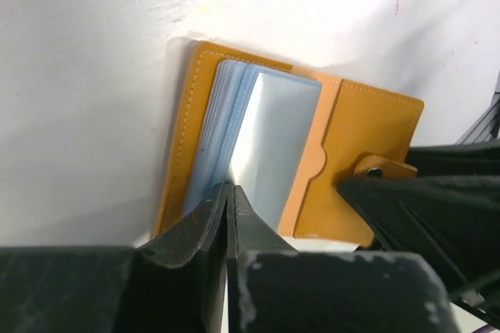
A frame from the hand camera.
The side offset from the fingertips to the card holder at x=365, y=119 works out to 8 cm right.
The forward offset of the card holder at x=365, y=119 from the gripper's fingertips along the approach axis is 6 cm.
